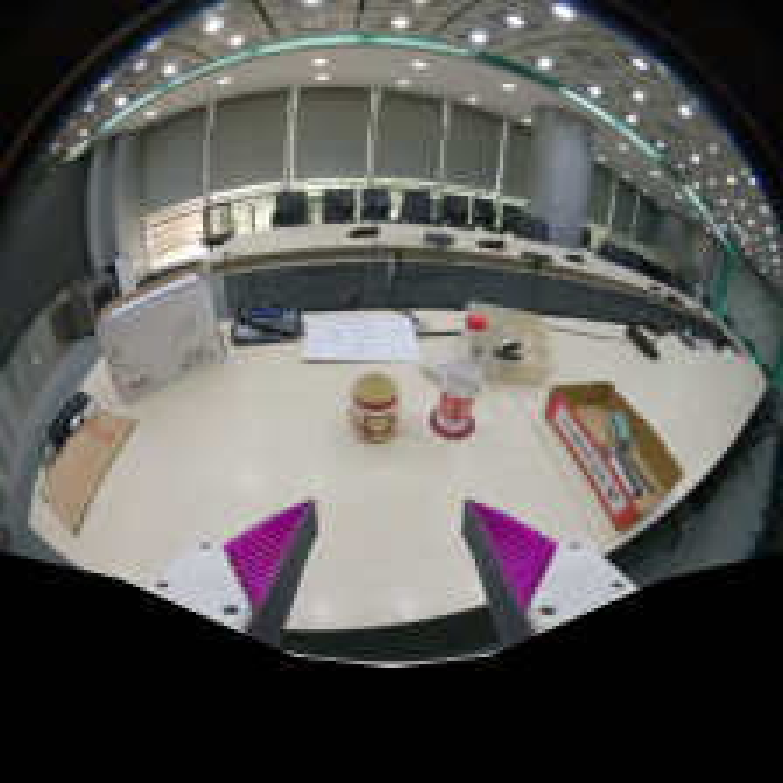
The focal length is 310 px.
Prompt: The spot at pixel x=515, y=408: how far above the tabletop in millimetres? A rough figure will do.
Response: 0 mm

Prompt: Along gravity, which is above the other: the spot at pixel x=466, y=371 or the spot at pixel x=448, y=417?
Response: the spot at pixel x=466, y=371

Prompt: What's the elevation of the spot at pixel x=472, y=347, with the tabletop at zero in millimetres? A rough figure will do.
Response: 181 mm

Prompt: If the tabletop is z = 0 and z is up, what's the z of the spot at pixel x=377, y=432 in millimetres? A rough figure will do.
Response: 30 mm

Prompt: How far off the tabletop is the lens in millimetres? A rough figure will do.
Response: 412 mm

